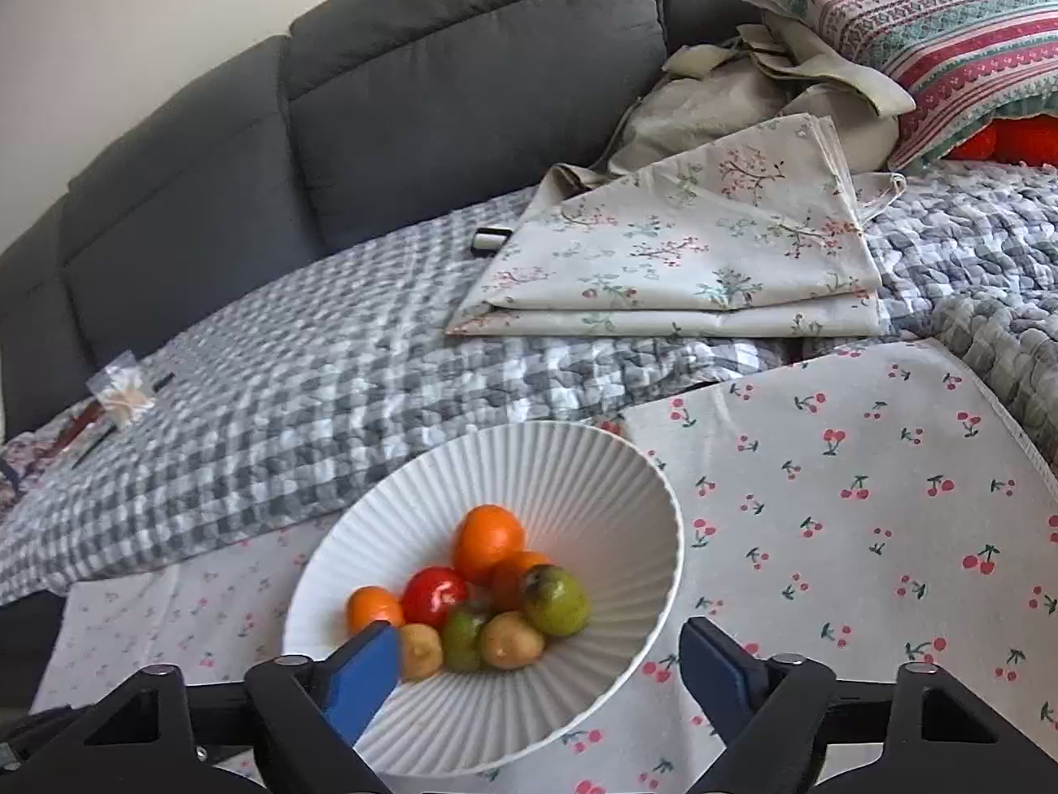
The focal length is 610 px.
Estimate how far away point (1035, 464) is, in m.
0.215
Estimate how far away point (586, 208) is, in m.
0.521
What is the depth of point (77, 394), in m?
0.981
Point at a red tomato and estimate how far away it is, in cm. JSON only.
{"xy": [433, 591], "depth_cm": 30.0}
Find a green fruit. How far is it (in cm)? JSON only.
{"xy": [555, 603], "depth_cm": 25.6}
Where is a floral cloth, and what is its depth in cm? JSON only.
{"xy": [741, 234], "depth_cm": 41.6}
